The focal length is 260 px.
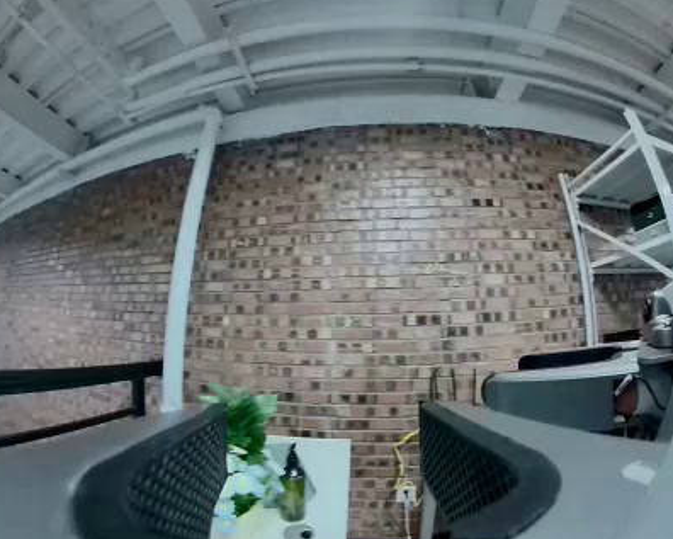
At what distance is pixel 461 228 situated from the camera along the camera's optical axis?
4.155ft

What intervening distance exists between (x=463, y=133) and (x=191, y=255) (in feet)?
5.630

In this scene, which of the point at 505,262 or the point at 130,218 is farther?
the point at 130,218

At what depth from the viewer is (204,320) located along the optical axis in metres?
1.209

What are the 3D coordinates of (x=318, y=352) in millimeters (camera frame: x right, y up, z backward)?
(-82, -384, -1143)

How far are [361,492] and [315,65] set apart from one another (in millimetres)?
2242

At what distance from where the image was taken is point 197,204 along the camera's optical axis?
1.214 meters

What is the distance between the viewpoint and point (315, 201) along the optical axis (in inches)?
52.94

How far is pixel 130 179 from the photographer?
1.517 meters

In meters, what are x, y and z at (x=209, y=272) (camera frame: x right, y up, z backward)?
(-0.667, -0.014, -1.273)

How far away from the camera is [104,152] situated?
1.428 meters

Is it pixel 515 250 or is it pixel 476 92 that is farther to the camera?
pixel 476 92

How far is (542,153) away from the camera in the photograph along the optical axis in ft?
4.533

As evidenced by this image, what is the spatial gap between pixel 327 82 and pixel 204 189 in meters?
1.249

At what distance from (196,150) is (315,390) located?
1607 mm

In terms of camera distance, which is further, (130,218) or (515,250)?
(130,218)

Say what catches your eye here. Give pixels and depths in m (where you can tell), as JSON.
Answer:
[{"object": "table", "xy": [325, 499], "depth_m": 0.472}, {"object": "yellow cable", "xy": [401, 463]}, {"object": "bottle", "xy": [293, 492], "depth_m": 0.391}, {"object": "brick wall", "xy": [366, 278], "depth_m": 1.223}]

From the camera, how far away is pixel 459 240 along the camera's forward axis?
4.100 feet
